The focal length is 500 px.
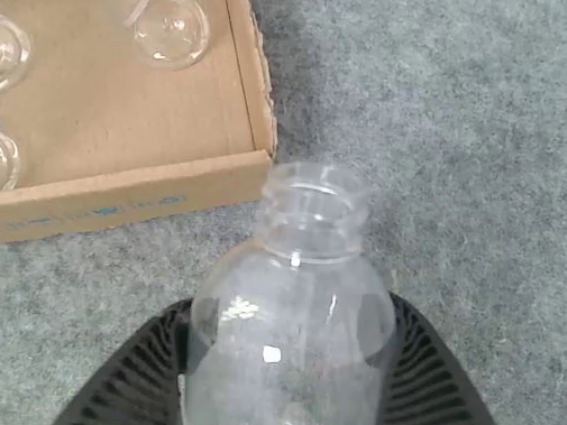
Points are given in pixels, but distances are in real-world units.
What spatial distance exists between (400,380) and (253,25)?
0.13m

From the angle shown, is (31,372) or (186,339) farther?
(31,372)

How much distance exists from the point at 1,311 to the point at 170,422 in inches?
5.68

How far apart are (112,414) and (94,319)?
0.12m

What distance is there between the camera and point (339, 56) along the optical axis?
23.7cm

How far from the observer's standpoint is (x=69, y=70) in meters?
0.23

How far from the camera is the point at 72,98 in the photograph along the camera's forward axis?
0.22 m

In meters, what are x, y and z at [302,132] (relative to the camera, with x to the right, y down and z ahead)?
(0.009, -0.036, 0.227)

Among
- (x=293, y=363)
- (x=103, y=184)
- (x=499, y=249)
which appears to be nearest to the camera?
(x=293, y=363)

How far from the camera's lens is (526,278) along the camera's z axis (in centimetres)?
21.4

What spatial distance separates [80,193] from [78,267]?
0.192 feet

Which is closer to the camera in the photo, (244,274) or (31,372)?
(244,274)

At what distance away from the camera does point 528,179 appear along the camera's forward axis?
0.738 feet

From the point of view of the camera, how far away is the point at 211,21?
9.19 inches

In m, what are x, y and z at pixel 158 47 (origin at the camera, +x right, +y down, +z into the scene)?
(-0.055, -0.073, 0.230)

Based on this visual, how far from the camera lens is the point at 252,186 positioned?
19.1cm

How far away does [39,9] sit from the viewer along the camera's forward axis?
233 mm

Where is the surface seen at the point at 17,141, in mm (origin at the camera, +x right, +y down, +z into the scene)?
(-111, -29, 217)

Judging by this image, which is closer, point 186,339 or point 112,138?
point 186,339

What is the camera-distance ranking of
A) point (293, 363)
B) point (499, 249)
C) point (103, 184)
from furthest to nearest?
point (499, 249) → point (103, 184) → point (293, 363)

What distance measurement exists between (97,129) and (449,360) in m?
0.18

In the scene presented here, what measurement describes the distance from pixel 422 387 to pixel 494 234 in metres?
0.14

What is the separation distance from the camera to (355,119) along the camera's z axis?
22.9 centimetres
